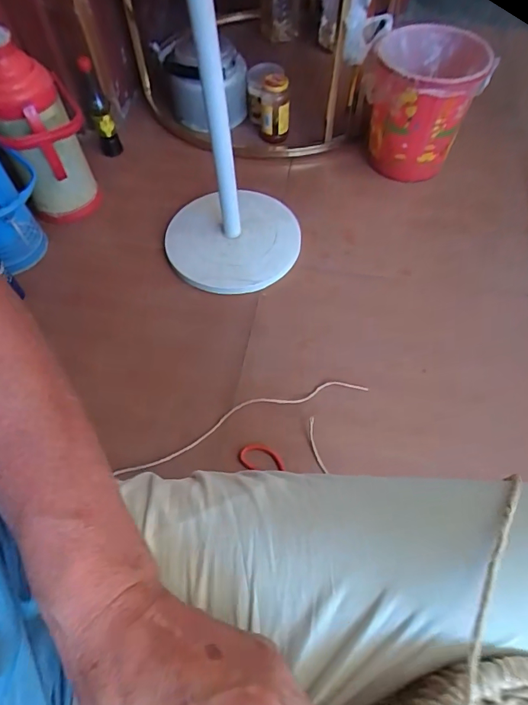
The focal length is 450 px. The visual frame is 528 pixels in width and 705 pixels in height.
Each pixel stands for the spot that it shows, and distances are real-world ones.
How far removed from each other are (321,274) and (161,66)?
28.21 inches

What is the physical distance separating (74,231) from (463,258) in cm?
90.4

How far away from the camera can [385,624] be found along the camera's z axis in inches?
9.73

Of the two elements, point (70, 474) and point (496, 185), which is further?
point (496, 185)

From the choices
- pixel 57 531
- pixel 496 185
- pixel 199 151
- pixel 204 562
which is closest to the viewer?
pixel 57 531

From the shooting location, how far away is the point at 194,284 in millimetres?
958

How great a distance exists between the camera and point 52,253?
104.0 cm

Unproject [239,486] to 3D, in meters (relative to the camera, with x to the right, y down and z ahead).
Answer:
(-0.018, 0.097, 0.325)

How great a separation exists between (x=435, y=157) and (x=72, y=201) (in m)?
0.861

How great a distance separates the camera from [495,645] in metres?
0.235

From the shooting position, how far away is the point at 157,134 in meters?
1.212

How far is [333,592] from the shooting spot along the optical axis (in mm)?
257

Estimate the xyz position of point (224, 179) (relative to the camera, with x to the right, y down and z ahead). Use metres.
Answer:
(-0.084, -0.364, 0.945)

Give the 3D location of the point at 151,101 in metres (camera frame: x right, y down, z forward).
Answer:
(-0.324, -0.723, 1.297)

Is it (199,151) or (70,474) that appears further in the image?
(199,151)

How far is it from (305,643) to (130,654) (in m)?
0.103

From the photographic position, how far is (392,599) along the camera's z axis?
9.80 inches

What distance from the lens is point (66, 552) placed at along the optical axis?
0.223 m

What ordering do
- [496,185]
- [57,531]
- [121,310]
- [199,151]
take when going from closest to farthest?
[57,531] → [121,310] → [496,185] → [199,151]

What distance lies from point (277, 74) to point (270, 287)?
61.7 cm

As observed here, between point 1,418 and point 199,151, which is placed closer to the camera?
point 1,418

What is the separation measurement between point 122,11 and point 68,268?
0.608 meters

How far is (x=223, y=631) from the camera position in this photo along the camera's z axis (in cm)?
22.2
